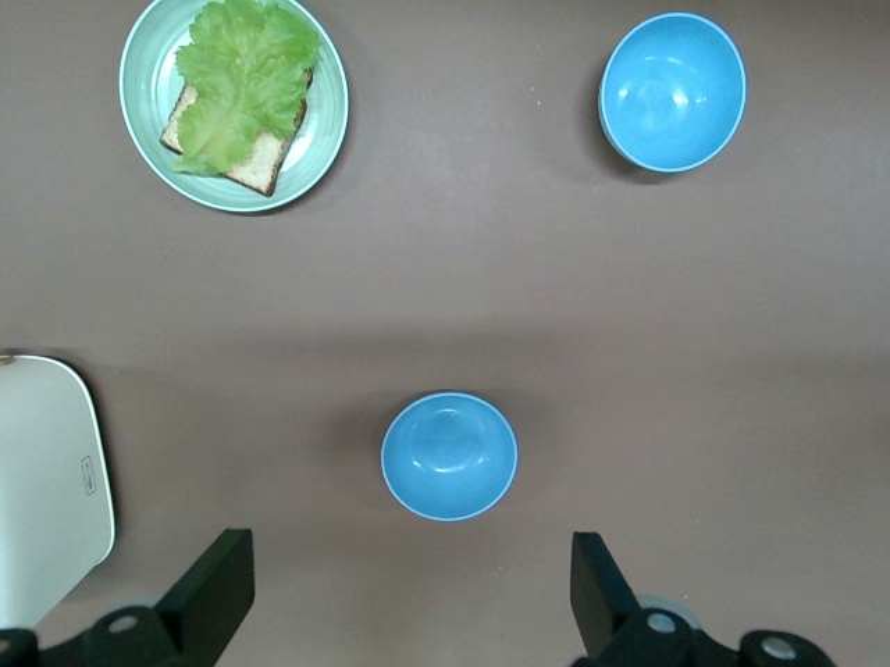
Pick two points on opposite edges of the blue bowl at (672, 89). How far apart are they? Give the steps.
True size ≈ 13.4 cm
Opposite edges: (600, 92), (746, 92)
Size in pixels = 746 - 600 = 146 px
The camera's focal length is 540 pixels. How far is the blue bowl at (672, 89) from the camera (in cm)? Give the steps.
Distance = focal length · true size / size in pixels = 540 · 13.4 / 146 = 49.6 cm
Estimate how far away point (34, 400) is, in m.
0.475
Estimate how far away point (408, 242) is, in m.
0.544
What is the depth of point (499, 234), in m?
0.548
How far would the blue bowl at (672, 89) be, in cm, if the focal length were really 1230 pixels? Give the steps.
Distance = focal length · true size / size in pixels = 1230 · 13.4 / 146 = 112.9 cm
